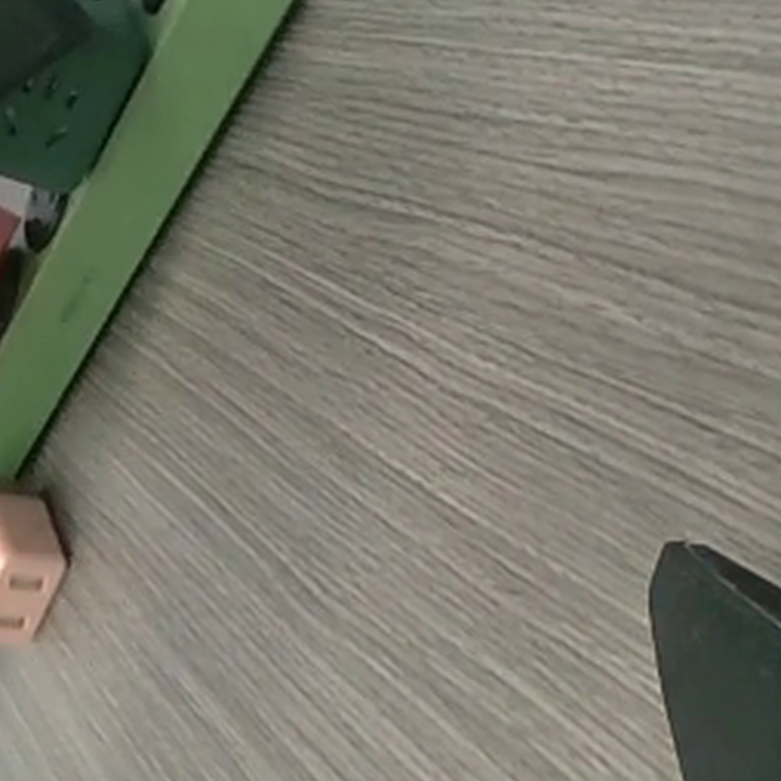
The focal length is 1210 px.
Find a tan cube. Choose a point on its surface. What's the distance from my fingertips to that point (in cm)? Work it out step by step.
Where the fingertips would meet: pixel (310, 565), depth ≈ 14.9 cm
Tan cube: pixel (10, 527), depth ≈ 41.1 cm
Ahead = object depth - fingertip depth = 41.1 - 14.9 = 26.2 cm
Right of the fingertips ≈ -10.8 cm
Down from the fingertips ≈ 1.9 cm
Straight-line distance = √(ahead² + right² + down²) = √(26.2² + (-10.8)² + 1.9²) = 28.4 cm
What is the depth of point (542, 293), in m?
0.249
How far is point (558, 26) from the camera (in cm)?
25.8
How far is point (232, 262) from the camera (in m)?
0.355
